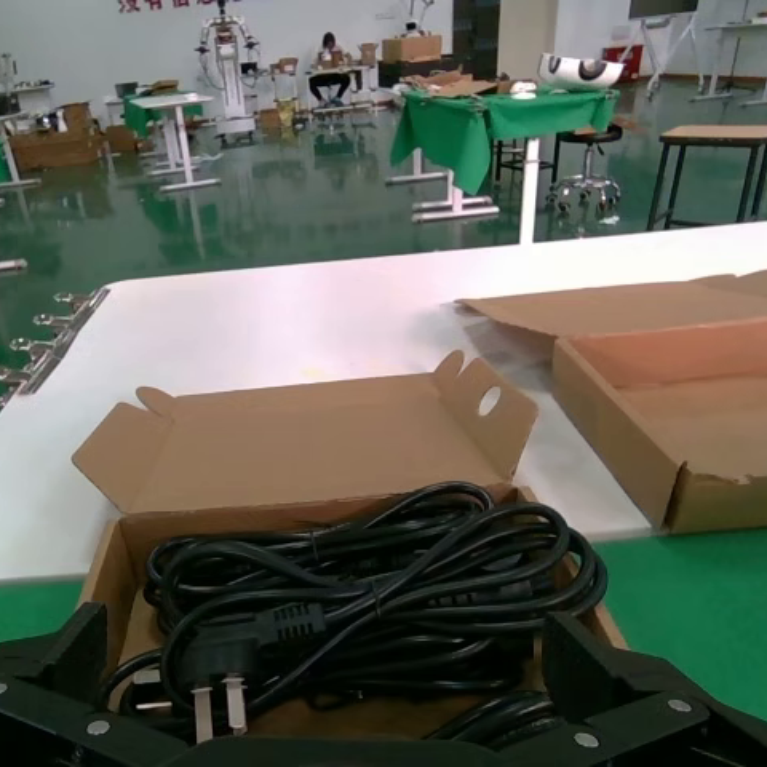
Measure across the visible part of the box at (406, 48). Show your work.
Real size ≈ 41.3 cm
Edges: (382, 48), (441, 48)
Size in the image = 441 - 382 = 59 px
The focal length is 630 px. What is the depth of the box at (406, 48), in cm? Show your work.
Distance = focal length · real size / size in the image = 630 · 41.3 / 59 = 441.0 cm
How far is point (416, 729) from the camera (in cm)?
28.9
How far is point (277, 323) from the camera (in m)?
0.730
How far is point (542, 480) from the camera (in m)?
0.440
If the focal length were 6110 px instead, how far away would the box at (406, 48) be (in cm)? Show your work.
Distance = focal length · real size / size in the image = 6110 · 41.3 / 59 = 4277.0 cm
